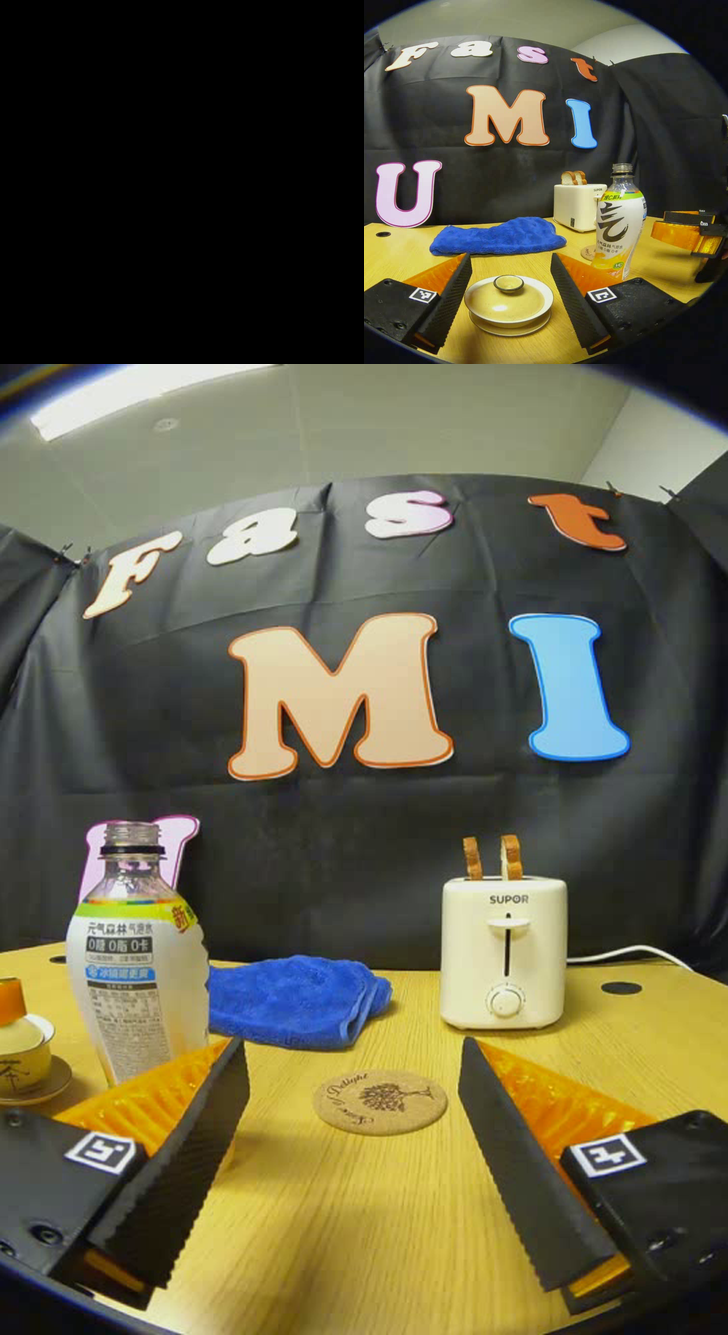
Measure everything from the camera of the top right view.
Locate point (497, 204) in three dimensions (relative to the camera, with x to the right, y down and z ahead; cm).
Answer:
(-19.2, 10.4, 62.2)

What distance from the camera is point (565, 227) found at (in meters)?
0.55

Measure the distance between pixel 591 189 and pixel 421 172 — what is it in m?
0.60

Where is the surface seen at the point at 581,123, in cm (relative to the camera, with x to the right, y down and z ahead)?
(19.2, -32.9, 76.0)

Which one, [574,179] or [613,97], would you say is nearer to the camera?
[574,179]

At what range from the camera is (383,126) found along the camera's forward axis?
0.37 meters

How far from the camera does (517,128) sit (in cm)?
65.3

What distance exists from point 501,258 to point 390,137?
0.66 m

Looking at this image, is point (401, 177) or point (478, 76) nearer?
point (401, 177)

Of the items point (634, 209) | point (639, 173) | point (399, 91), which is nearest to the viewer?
point (634, 209)

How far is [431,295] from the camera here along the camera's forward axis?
0.05m

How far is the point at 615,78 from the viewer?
83.5 cm

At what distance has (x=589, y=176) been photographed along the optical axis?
2.502 feet

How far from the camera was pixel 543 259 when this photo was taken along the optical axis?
11.95 inches

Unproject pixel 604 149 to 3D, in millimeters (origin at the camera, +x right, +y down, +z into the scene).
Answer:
(313, -193, 799)

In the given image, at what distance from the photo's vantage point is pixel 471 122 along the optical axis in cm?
56.3

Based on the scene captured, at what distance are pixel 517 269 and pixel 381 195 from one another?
23.20 inches

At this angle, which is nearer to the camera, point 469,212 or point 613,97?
point 469,212

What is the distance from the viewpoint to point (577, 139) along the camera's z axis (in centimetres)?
74.6

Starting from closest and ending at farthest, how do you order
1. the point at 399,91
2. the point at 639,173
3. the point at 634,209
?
1. the point at 634,209
2. the point at 399,91
3. the point at 639,173

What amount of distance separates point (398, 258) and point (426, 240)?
144 mm

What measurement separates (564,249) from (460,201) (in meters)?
0.44

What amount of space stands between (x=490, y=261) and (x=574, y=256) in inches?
6.98
